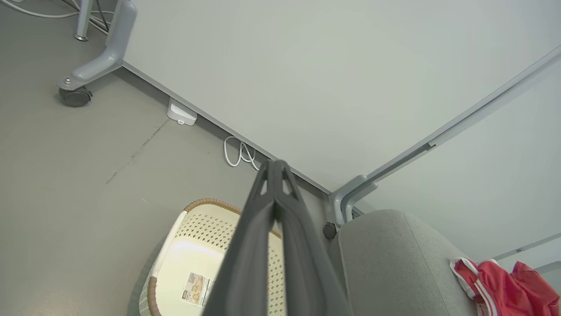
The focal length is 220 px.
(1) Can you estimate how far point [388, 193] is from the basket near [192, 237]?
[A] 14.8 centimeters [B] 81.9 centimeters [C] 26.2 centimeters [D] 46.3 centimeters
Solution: B
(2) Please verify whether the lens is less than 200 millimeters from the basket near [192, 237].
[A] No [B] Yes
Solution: A
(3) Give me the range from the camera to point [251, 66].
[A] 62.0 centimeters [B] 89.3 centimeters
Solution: A
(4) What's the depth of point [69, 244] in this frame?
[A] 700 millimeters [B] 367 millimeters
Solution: B
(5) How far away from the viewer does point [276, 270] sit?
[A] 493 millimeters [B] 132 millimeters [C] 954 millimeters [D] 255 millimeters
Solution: A
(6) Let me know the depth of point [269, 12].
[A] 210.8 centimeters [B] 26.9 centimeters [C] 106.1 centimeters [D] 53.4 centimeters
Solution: D
